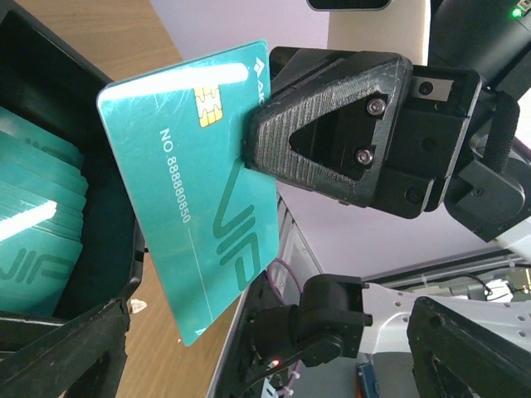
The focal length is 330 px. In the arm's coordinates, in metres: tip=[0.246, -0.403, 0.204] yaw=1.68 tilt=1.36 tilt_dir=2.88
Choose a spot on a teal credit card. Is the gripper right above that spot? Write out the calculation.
Teal credit card: pixel (176, 120)
Where the gripper would land: (194, 335)
Offset right in the image: about -0.052 m
Offset up in the image: about 0.030 m
Image right, in the arm's axes = (cos(yaw), sin(yaw)) = (cos(1.68), sin(1.68)) = (-0.109, 0.994)
Image up, in the arm's axes = (-sin(yaw), cos(yaw)) = (-0.994, -0.109)
Move = offset right * image right + offset up * image up = -0.052 * (-0.109, 0.994) + 0.030 * (-0.994, -0.109) = (-0.024, -0.055) m
New position = tip + move = (0.246, -0.403) + (-0.024, -0.055) = (0.222, -0.458) m
Length of the move = sqrt((-0.024)^2 + (-0.055)^2) = 0.060 m
Lined up (within 0.02 m)? 0.060 >= 0.02, so no
